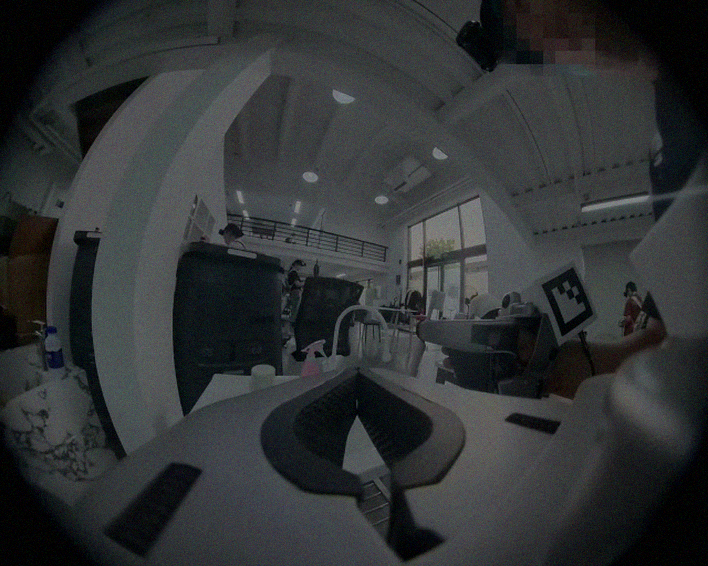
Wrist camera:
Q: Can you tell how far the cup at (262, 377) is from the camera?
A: 0.47 m
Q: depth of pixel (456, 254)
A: 4.73 m
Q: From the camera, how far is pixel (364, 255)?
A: 6.97 m
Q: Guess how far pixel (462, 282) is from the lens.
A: 4.51 m
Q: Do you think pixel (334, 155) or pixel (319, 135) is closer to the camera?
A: pixel (319, 135)
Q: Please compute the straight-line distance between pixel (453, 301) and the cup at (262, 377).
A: 5.44 m
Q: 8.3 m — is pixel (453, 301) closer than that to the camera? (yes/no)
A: yes
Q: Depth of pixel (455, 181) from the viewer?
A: 4.05 m
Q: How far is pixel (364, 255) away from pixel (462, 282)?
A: 3.93 m
